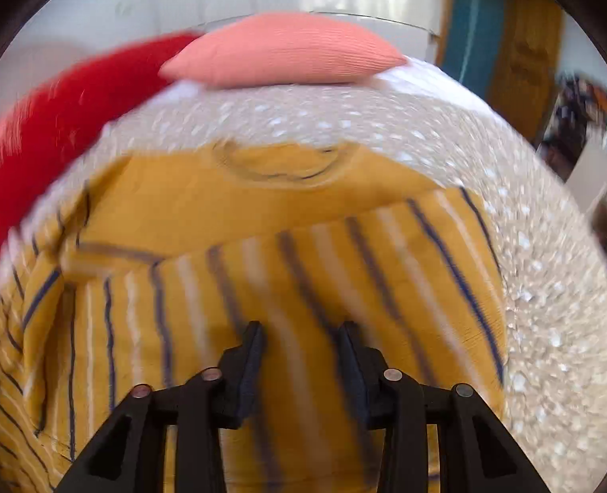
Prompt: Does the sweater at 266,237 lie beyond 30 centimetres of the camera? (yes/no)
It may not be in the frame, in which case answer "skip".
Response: no

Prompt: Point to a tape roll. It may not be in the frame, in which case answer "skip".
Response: skip

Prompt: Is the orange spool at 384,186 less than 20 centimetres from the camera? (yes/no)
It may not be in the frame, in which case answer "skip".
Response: skip

